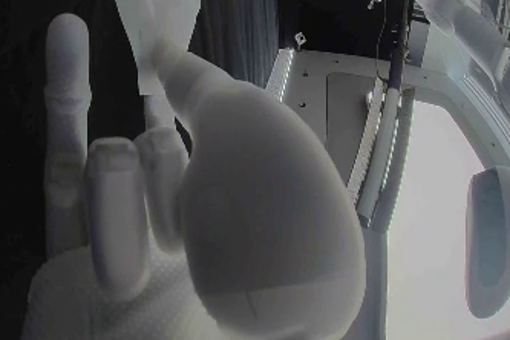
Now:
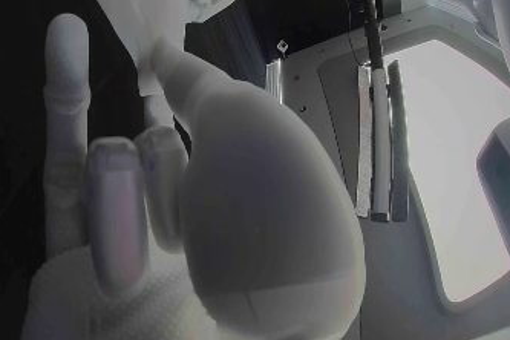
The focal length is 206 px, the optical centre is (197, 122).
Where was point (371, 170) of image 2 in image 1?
[364, 175]
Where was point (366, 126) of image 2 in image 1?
[370, 133]
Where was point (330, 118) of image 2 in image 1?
[325, 126]
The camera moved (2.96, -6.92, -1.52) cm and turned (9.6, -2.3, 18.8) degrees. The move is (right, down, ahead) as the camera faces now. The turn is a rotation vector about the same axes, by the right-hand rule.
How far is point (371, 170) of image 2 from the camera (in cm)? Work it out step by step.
In image 1: (364, 175)
Lens distortion: too large to triangulate
Depth by eye ≈ 41.0 cm
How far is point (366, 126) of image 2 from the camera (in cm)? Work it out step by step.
In image 1: (370, 133)
Lens distortion: too large to triangulate
Depth by eye ≈ 44.7 cm
